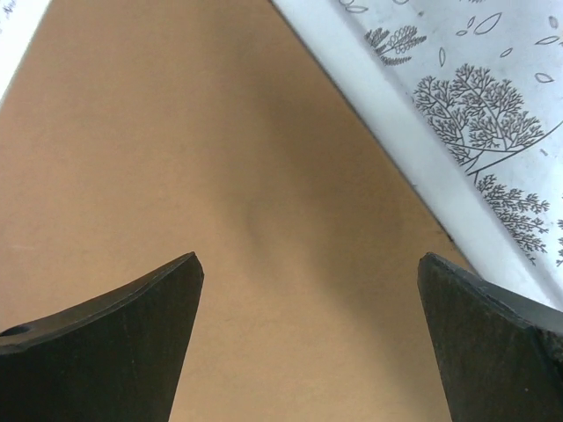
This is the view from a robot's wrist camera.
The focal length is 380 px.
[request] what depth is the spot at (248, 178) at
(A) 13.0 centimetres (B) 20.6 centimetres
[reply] B
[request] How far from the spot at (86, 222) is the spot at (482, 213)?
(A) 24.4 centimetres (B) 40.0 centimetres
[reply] A
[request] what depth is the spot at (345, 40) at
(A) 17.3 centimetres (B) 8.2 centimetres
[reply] A
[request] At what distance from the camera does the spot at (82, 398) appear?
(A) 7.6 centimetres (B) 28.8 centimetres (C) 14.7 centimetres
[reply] A
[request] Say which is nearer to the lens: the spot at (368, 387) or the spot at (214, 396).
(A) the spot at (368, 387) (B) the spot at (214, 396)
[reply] A
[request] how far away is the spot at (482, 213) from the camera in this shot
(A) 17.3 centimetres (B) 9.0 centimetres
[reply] A
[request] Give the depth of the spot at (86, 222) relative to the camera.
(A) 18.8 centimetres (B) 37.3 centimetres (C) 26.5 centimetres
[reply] C
